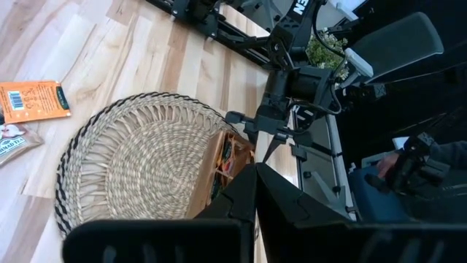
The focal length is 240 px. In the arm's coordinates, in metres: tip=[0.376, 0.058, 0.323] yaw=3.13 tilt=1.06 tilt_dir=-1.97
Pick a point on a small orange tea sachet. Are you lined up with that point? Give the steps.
Small orange tea sachet: pixel (33, 101)
Where the gripper would land if it went straight down: (116, 252)
Gap right in the picture ≈ -0.171 m
Gap up in the picture ≈ 0.189 m
Picture right, in the arm's axes = (cos(yaw), sin(yaw)) = (cos(3.13), sin(3.13)) = (-1.000, 0.012)
Picture up, in the arm's axes = (-sin(yaw), cos(yaw)) = (-0.012, -1.000)
Move = gap right × picture right + gap up × picture up = -0.171 × (-1.000, 0.012) + 0.189 × (-0.012, -1.000) = (0.169, -0.191) m
Target = tip + move = (0.376, 0.058) + (0.169, -0.191) = (0.545, -0.133) m
Length of the move = √(0.169² + (-0.191)²) = 0.255 m
Lined up (within 0.02 m)? 0.255 ≥ 0.02, so no
